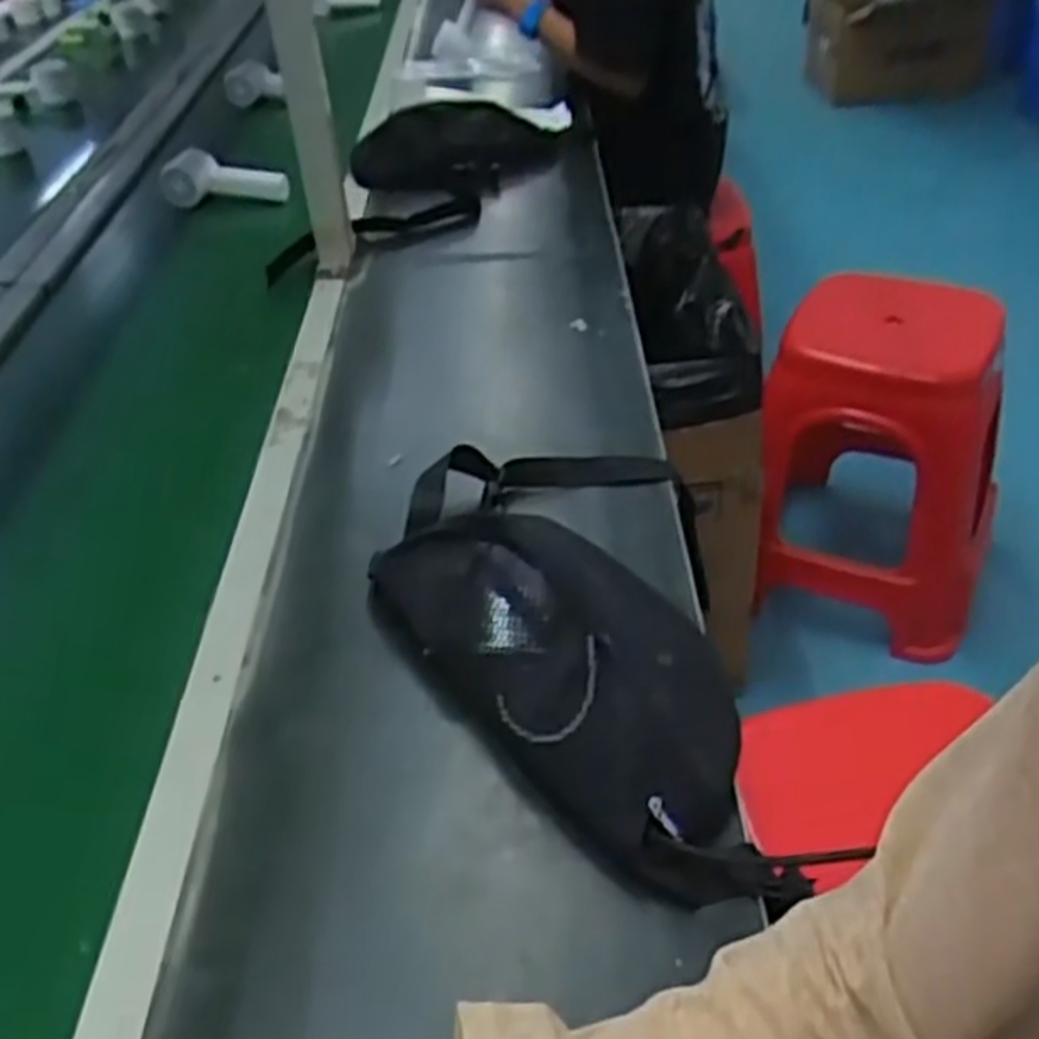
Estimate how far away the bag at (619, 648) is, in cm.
62.3
